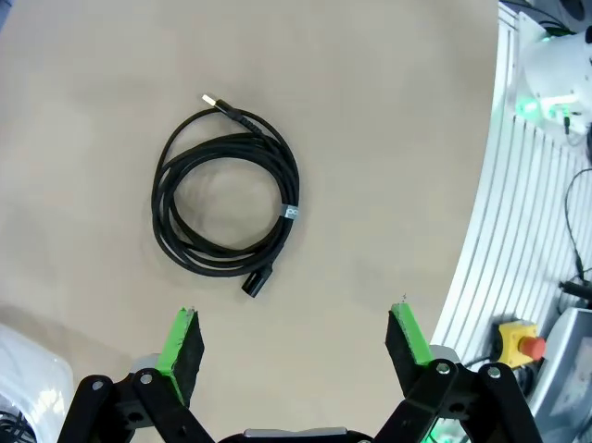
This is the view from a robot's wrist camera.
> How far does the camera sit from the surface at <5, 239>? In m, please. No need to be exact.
0.27 m
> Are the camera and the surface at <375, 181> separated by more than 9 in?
yes
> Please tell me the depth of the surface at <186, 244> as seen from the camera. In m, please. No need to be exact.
0.29 m
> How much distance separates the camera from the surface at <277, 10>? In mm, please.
287 mm
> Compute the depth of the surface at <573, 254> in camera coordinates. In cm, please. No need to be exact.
55 cm
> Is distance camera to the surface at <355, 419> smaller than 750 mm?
yes
